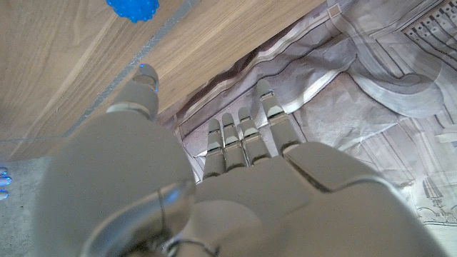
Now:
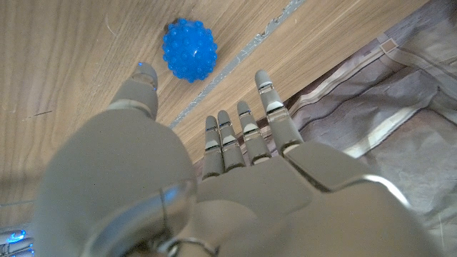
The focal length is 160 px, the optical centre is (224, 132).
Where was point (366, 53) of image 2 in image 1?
[316, 15]
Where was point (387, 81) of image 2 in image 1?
[326, 45]
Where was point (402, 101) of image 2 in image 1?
[332, 64]
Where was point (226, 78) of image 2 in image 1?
[178, 24]
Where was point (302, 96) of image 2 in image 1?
[259, 53]
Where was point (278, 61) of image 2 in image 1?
[232, 11]
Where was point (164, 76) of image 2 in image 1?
[107, 13]
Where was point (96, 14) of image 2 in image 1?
out of view
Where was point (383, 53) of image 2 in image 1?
[329, 17]
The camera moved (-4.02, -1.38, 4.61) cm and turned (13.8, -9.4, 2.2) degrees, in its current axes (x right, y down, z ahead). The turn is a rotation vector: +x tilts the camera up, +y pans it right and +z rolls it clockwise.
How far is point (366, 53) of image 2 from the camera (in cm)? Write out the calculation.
Same point in image 1: (316, 15)
Lens distortion: small, but non-square pixels can throw off triangulation
Depth by eye ≈ 38.3 cm
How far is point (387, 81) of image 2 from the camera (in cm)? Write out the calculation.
Same point in image 1: (326, 45)
Lens distortion: small, but non-square pixels can throw off triangulation
Depth by eye ≈ 35.6 cm
